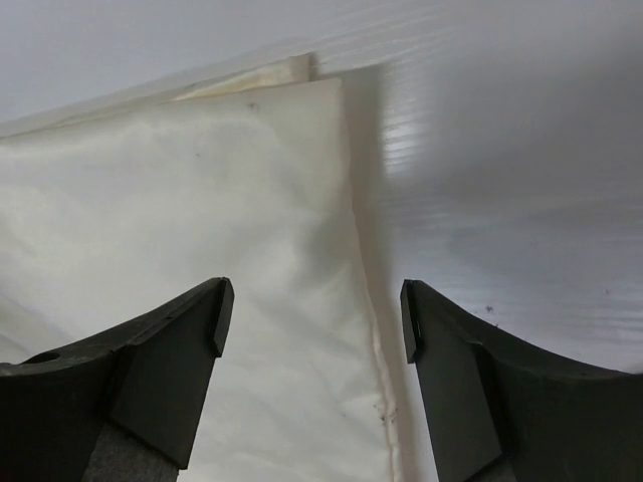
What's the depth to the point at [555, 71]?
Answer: Roughly 13.4 cm from the viewpoint.
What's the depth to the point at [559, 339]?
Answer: Roughly 16.6 cm from the viewpoint.
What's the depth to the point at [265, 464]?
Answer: Roughly 29.0 cm from the viewpoint.
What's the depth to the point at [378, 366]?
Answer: Roughly 20.6 cm from the viewpoint.
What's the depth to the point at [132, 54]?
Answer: Roughly 21.0 cm from the viewpoint.
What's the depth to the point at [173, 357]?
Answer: Roughly 10.2 cm from the viewpoint.
